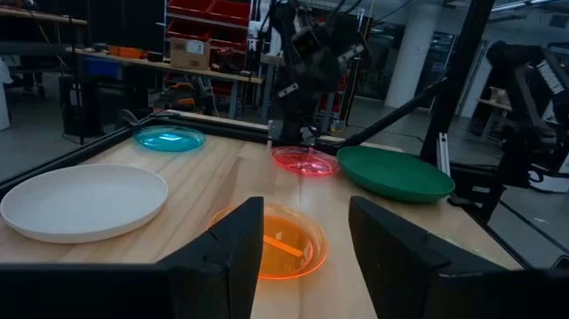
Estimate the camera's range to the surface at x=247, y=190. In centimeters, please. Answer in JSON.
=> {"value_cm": 50.8}
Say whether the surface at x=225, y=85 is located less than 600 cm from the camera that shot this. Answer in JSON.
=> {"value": true}
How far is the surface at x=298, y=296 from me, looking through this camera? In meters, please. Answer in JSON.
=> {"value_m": 0.311}
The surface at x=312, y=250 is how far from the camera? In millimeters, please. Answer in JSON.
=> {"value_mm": 383}
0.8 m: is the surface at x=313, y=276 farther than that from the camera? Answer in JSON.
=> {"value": false}
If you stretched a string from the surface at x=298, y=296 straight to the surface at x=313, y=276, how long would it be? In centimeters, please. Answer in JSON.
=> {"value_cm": 3.7}
